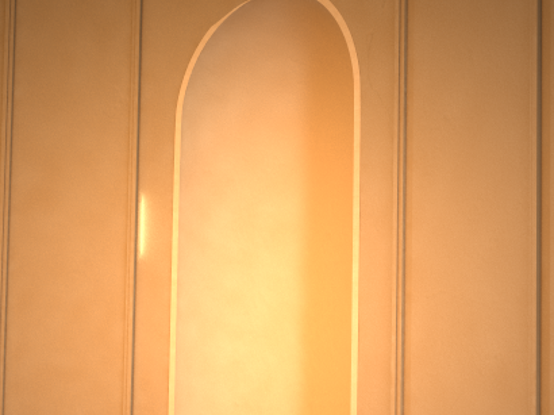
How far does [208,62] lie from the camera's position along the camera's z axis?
17.7ft

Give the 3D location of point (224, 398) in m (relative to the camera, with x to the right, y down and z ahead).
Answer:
(-0.23, 0.85, 5.29)

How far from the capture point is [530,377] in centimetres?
391

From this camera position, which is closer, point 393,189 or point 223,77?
point 393,189

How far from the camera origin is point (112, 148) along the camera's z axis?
546 centimetres

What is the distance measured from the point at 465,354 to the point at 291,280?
1.36 meters

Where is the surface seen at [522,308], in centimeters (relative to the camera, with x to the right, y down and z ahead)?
(82, 34, 401)

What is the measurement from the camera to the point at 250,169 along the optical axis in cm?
550

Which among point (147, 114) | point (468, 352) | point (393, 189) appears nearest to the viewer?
point (468, 352)

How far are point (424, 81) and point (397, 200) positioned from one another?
17.7 inches

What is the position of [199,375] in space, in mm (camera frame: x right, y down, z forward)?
(-343, 738, 5238)

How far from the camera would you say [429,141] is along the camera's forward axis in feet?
14.7

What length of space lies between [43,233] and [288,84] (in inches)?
51.4

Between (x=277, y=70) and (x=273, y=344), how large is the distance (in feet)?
4.03

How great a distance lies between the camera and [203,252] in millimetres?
5338

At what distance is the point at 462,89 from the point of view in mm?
4383

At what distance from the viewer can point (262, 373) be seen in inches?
210

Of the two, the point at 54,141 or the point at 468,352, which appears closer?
the point at 468,352

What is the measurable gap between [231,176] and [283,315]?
67 cm

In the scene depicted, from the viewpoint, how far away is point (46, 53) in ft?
18.6

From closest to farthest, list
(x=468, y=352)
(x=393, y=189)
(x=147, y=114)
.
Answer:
(x=468, y=352) < (x=393, y=189) < (x=147, y=114)

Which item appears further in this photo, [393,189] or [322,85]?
[322,85]

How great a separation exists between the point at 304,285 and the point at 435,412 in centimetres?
125
